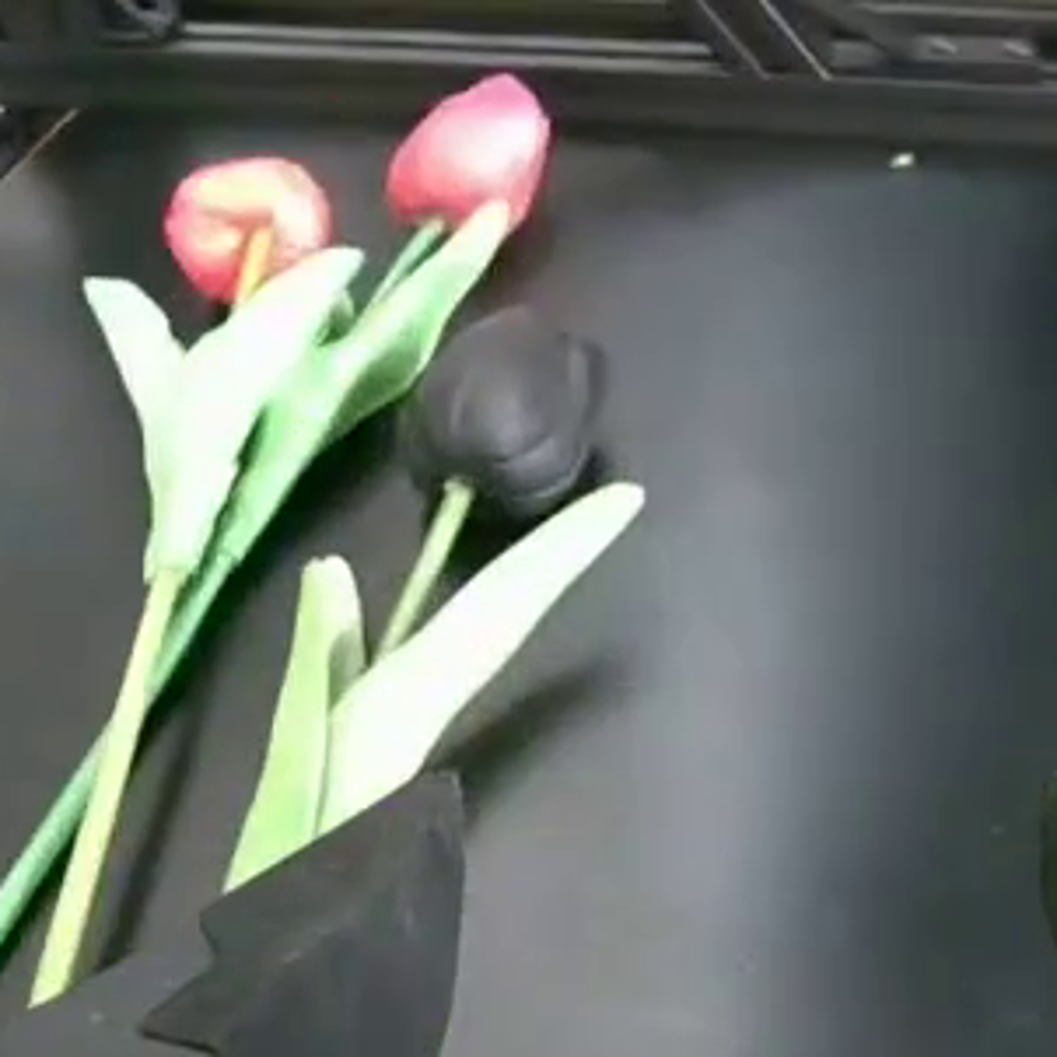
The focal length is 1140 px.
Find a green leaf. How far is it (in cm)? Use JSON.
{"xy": [425, 680], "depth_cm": 15.7}
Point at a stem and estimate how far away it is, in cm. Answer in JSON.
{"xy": [456, 498], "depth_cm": 19.2}
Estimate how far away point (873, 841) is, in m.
0.161
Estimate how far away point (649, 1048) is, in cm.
14.2
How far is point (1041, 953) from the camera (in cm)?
15.0
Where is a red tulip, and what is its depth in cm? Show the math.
Pixel: (246, 194)
Endpoints: (177, 256), (310, 179)
Size in the image = √((310 - 177)² + (256 - 179)²) = 154 px
Actual size ≈ 3.1 cm
Distance = focal length × actual size / size in the image = 1140 × 3.1 / 154 = 22.9 cm
